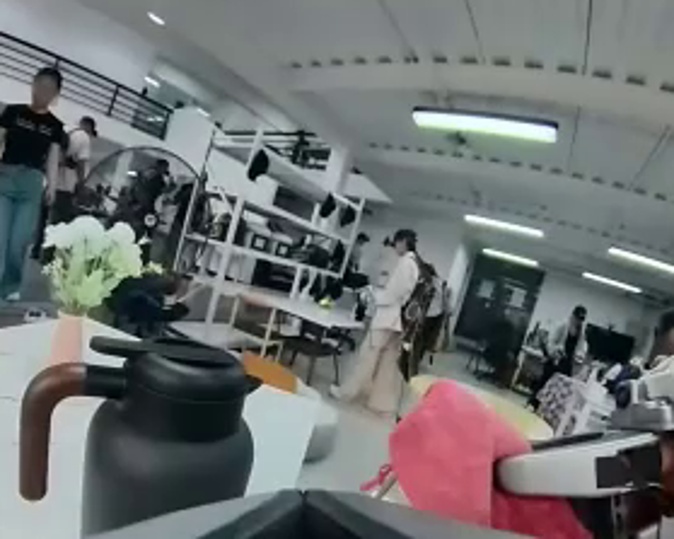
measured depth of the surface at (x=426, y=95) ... 3.32 meters
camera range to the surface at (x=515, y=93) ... 2.55 meters
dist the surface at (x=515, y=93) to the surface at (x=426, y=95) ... 0.97 meters
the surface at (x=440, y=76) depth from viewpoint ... 2.82 meters
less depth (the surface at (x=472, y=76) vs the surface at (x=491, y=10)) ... the surface at (x=491, y=10)
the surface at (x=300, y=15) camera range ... 2.59 meters
